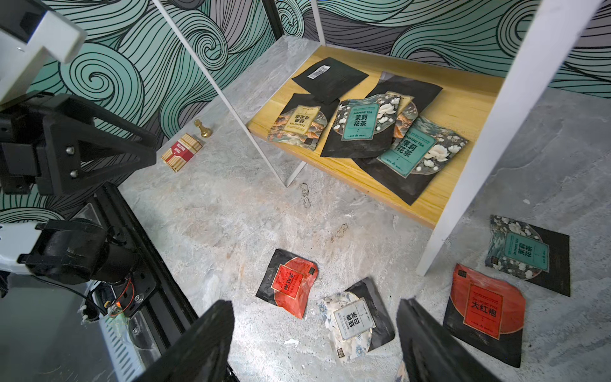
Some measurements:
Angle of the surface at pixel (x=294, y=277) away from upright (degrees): 80
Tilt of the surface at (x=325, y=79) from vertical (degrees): 88
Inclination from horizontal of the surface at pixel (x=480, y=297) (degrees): 2
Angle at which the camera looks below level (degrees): 57
